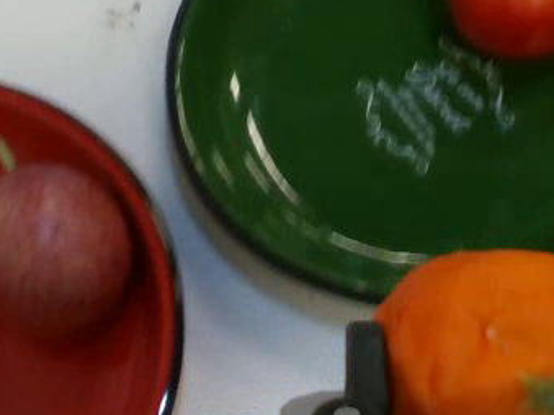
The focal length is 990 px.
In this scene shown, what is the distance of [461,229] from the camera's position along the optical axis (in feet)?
1.338

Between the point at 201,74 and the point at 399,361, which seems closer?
the point at 399,361

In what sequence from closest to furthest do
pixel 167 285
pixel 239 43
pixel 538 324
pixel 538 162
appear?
pixel 538 324, pixel 167 285, pixel 538 162, pixel 239 43

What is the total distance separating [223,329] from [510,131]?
0.150 meters

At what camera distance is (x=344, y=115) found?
438 mm

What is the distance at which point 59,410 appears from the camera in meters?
0.398

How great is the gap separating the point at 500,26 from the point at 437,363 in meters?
0.269

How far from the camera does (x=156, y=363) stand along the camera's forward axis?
374mm

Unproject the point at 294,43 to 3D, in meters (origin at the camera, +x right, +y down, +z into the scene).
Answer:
(0.008, -0.076, 0.456)

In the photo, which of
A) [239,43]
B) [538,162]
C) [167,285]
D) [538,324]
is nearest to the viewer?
[538,324]

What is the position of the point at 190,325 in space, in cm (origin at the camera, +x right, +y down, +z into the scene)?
(-3.5, 4.9, 40.9)

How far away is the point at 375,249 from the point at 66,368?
13.4 centimetres

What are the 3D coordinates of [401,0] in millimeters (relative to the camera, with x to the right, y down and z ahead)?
(58, -97, 458)

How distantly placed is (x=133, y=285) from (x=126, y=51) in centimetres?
12.4

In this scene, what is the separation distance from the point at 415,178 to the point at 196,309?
10.8cm

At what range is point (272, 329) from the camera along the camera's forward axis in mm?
403

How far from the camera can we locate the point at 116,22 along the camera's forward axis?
478 millimetres

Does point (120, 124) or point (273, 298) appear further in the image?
point (120, 124)

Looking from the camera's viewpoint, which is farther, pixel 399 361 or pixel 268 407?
pixel 268 407

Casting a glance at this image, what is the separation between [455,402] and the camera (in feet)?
0.508

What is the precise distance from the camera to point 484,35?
0.411 metres

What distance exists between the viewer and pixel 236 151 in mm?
430

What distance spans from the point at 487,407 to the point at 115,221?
0.261 m
